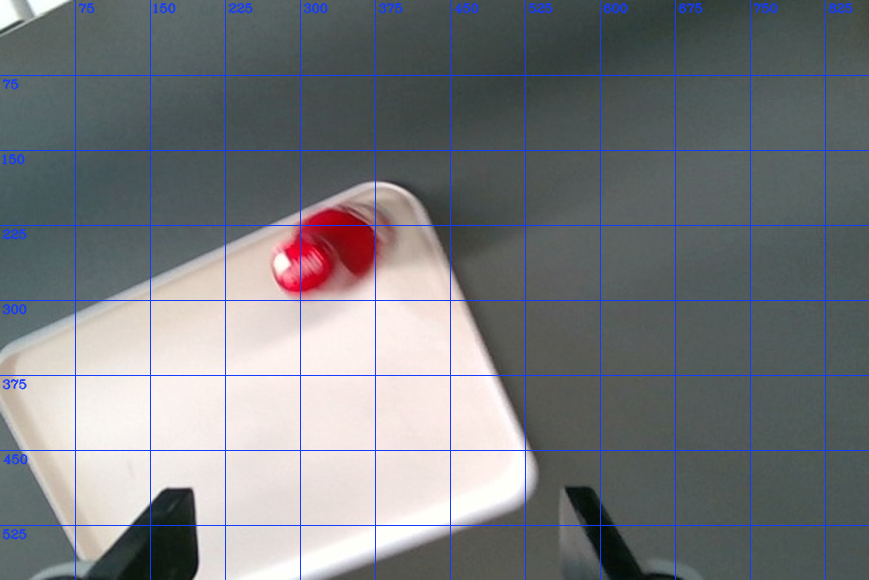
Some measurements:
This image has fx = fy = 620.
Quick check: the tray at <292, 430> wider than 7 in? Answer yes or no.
Yes
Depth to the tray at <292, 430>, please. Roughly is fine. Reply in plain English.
The range from the camera to the tray at <292, 430> is 19 in.
